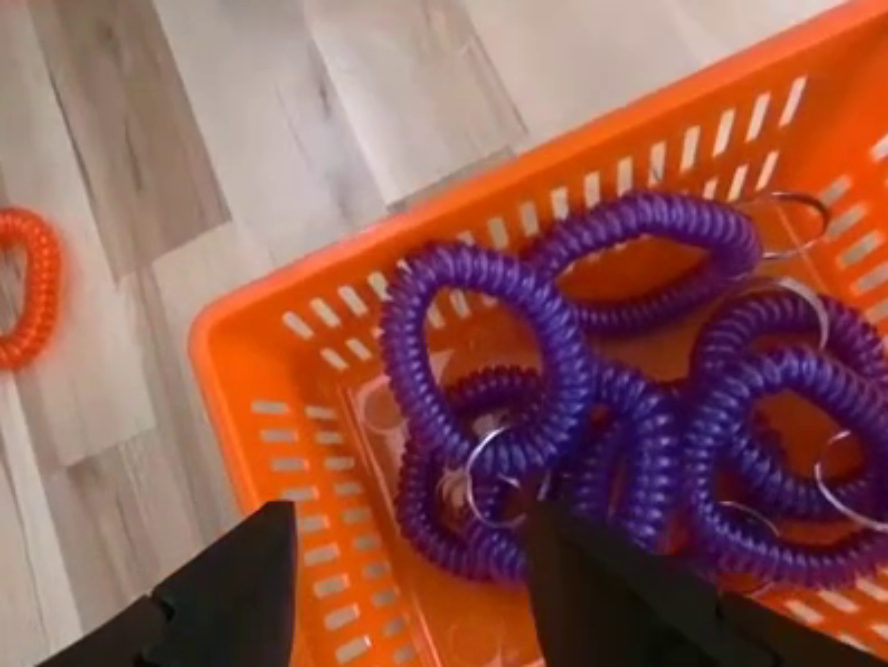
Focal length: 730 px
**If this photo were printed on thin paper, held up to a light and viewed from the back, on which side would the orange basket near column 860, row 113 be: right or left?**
left

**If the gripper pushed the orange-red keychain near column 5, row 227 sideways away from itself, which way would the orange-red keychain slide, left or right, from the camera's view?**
left

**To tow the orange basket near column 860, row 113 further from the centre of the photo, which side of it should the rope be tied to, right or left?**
right

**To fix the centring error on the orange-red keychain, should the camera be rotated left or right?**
left

